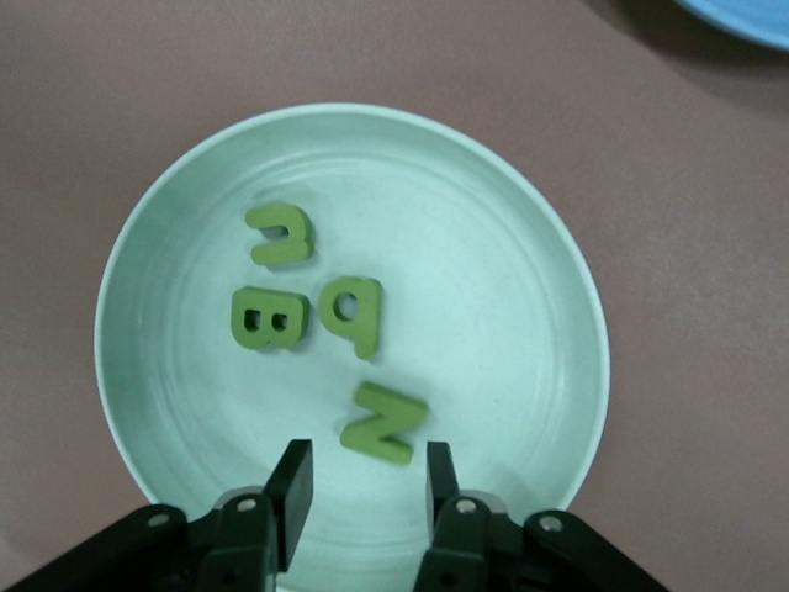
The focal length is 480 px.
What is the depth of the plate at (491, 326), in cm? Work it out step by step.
Physical size ≈ 19.2 cm
Edges: (125, 460), (565, 228)
Apparent size = √((565 − 125)² + (460 − 228)²) = 497 px
Depth = focal length × physical size ÷ apparent size = 480 × 19.2 ÷ 497 = 18.5 cm
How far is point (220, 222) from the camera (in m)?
0.19
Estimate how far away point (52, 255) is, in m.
0.21
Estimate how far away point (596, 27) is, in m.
0.17
